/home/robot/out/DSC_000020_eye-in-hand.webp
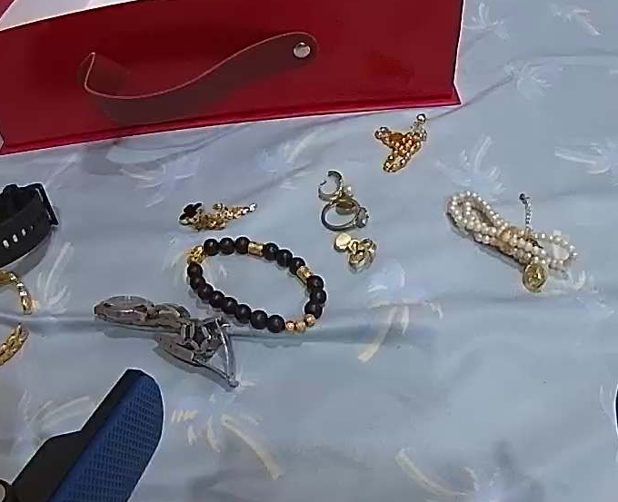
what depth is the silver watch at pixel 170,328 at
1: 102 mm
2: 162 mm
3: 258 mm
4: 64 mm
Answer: 3
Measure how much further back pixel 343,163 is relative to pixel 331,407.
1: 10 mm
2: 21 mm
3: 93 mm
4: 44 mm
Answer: 3
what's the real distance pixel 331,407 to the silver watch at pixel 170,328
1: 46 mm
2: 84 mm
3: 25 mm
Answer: 2
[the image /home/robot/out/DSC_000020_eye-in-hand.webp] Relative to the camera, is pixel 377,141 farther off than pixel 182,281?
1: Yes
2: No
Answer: 1
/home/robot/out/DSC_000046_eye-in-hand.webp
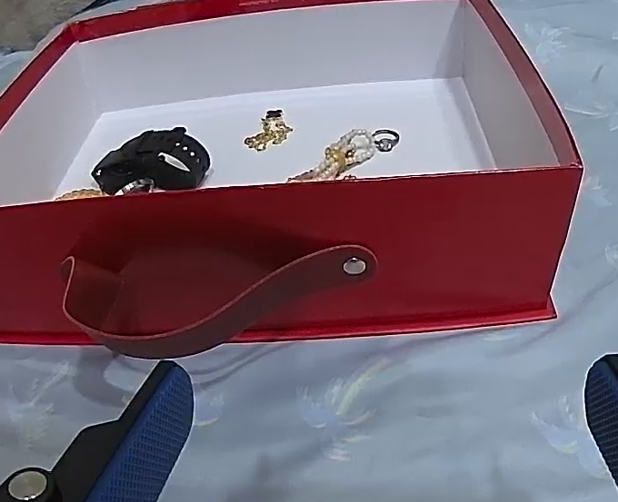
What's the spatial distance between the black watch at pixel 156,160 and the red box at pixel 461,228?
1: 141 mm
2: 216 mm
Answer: 2
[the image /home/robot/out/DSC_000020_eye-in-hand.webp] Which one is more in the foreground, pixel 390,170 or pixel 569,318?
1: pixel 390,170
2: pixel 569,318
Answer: 2
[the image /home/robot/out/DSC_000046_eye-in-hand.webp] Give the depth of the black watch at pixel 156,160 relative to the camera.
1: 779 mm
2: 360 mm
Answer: 2
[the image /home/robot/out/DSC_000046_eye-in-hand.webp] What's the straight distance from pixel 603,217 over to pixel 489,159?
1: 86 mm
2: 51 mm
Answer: 1
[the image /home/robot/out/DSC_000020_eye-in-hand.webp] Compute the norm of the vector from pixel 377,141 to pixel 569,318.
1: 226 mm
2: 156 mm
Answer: 2
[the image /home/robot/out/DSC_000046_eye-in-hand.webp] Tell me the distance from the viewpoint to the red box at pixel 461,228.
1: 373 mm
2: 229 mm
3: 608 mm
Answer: 2
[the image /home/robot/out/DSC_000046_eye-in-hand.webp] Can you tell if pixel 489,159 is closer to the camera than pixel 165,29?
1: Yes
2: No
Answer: 1
